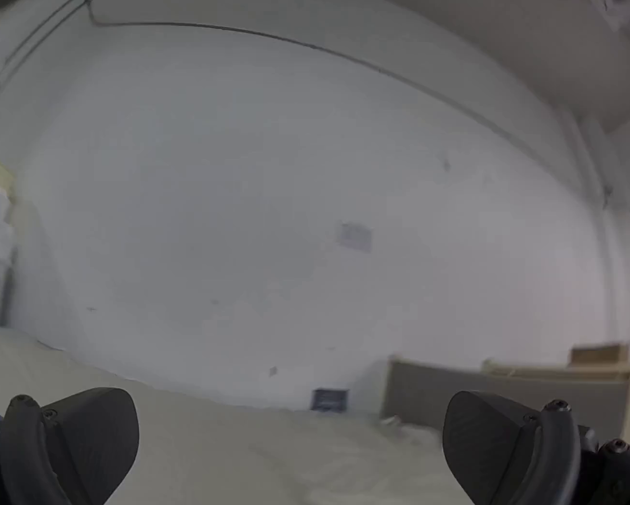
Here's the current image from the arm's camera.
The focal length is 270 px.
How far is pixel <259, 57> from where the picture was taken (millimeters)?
Its depth is about 1803 millimeters.
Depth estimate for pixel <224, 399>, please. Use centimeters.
It's about 111.9 centimeters away.
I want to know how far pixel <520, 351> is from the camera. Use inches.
About 68.4 inches.
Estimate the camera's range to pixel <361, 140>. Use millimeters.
1813 millimeters, roughly.
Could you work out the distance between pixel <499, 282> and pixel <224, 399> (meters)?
My estimate is 2.052 meters.
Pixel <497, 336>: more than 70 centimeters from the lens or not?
yes
